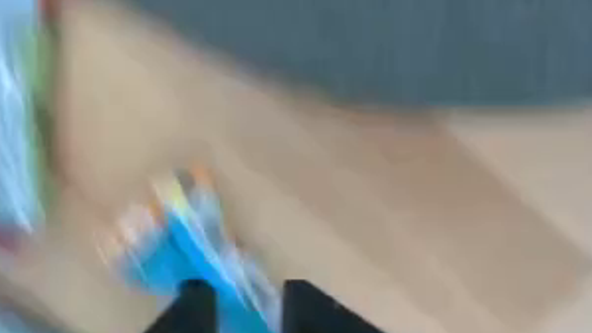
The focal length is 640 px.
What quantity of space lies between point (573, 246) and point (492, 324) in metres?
0.03

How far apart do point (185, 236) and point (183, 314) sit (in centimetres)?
11.8

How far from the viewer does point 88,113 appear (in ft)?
0.67

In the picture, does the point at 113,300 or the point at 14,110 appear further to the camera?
the point at 113,300

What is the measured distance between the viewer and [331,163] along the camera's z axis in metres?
0.20

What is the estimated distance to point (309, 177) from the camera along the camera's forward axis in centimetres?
20.0

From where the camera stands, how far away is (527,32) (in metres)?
0.18

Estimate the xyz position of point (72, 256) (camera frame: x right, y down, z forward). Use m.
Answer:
(-0.079, 0.032, 0.218)

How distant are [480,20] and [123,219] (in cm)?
12.4

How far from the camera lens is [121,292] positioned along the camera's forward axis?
21.9 centimetres

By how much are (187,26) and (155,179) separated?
50 mm

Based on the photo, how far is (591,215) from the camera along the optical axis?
190 millimetres

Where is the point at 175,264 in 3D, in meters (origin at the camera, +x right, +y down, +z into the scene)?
(-0.040, 0.032, 0.208)

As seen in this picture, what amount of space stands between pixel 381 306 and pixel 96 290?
9.8 cm

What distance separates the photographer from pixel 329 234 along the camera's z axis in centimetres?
20.3

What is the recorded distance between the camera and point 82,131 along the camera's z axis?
0.679ft

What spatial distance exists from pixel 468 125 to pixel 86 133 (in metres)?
0.12

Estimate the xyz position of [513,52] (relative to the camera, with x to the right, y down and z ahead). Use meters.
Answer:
(0.056, -0.030, 0.182)

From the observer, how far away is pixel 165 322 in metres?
0.09

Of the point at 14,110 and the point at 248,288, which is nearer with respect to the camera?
the point at 14,110
